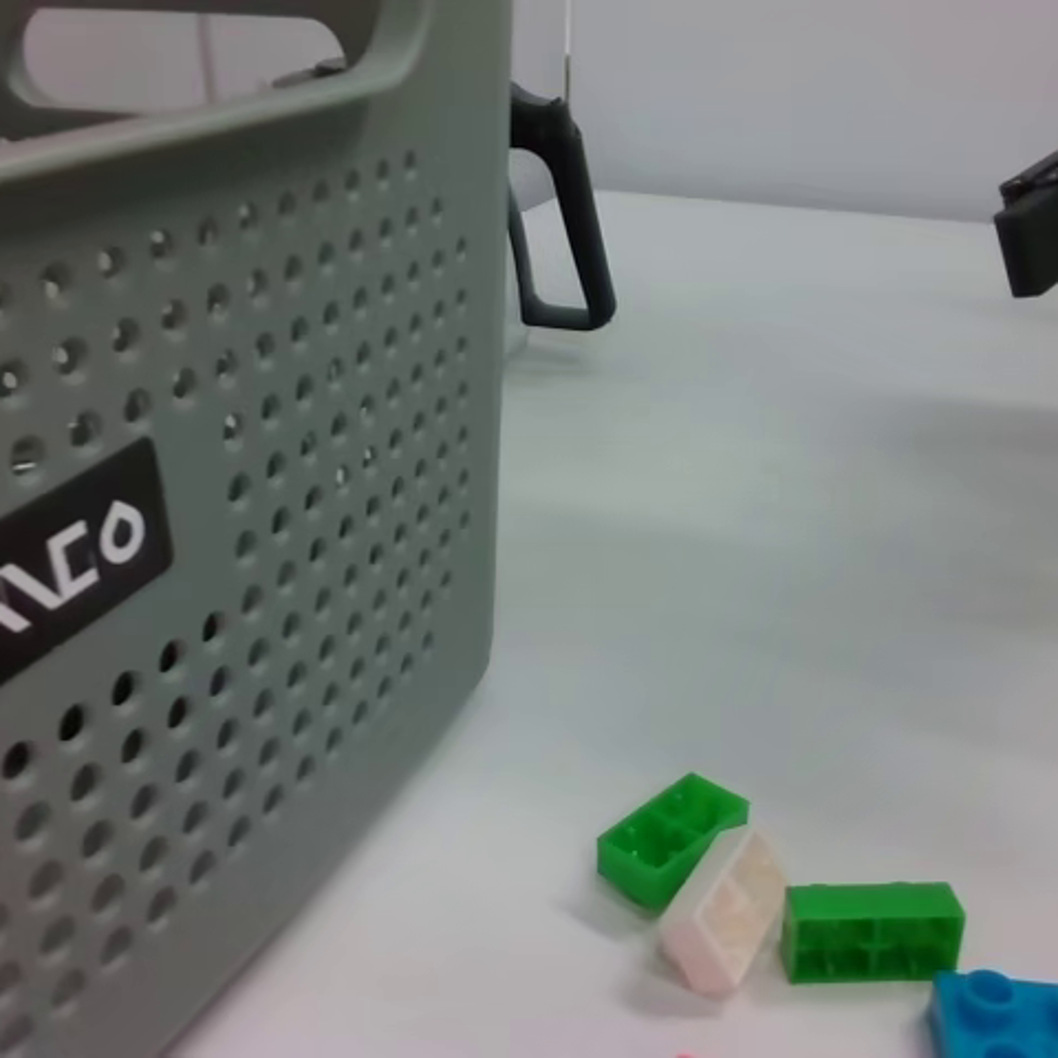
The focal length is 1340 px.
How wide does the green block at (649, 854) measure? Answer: roughly 0.7 in
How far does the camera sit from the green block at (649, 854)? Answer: roughly 10.8 in
